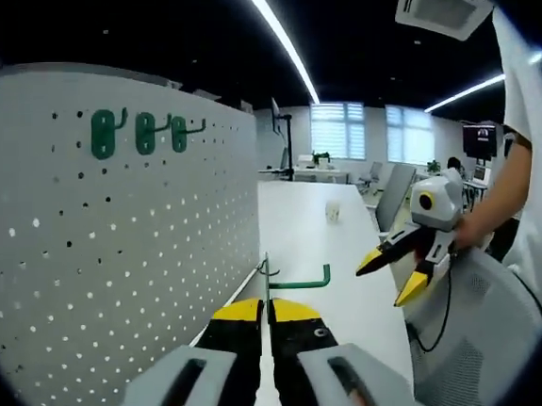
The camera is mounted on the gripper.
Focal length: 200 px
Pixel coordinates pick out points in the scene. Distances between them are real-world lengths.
### distance the spot at (281, 264) and the spot at (234, 274)
No need to be exact. Don't use digits.
seventeen centimetres

### I want to know how far the spot at (333, 145) is from the camera. No need to be exact. Don't use digits.
five hundred fifty centimetres

### What's the as-the-crow-flies distance from the spot at (333, 145) to the spot at (142, 180)? No need to be exact. Don't use digits.
five hundred ninety-one centimetres

### distance camera the spot at (140, 73)
No need to be exact. Don't use digits.
two hundred thirteen centimetres

### Which has the larger depth value, the spot at (164, 256) or the spot at (142, 180)?
the spot at (164, 256)

### How far is the spot at (281, 264) from me, looking through this camera? No need to be exact. Don't use digits.
fifty-two centimetres

### Is the distance from the camera to the spot at (301, 147) greater than the distance to the spot at (234, 274)?
yes

